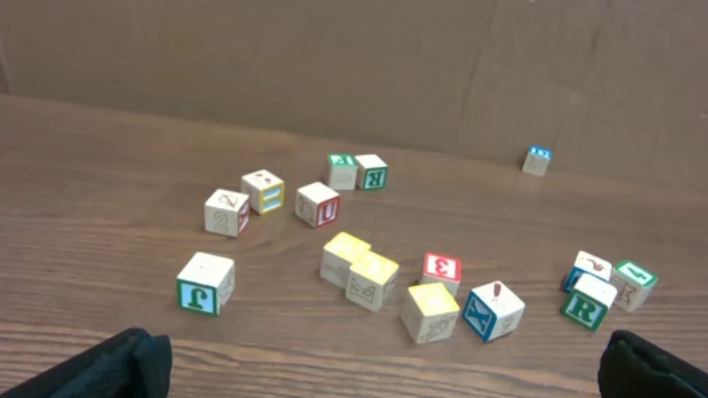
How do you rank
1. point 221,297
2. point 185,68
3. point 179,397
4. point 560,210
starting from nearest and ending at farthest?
point 179,397, point 221,297, point 560,210, point 185,68

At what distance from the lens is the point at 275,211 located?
1.444ft

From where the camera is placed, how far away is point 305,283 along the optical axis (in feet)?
1.165

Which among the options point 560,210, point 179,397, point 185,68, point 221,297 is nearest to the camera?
point 179,397

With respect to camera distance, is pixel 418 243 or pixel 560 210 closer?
pixel 418 243

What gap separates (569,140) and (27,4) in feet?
2.510

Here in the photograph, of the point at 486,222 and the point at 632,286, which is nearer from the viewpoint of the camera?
the point at 632,286

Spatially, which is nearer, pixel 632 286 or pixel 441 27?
pixel 632 286

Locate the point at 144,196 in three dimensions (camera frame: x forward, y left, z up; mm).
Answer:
(430, 204, 2)

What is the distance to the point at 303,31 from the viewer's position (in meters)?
0.567

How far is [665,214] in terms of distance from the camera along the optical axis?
55.9 cm

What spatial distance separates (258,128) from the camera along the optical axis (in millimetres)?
614

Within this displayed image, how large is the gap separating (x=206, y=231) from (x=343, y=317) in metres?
0.155

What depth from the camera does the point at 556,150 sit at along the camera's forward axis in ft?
2.058

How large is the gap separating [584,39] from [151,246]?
0.560 meters

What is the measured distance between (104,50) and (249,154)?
0.268 meters

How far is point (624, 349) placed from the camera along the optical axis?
0.084 metres

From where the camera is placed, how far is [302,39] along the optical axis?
57.3 centimetres

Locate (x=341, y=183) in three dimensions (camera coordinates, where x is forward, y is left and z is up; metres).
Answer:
(0.493, 0.014, 0.017)

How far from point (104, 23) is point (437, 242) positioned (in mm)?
523

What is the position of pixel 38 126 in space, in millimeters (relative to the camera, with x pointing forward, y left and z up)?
(532, 380, 88)

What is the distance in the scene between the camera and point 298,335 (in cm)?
30.9

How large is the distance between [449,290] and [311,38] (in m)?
0.388
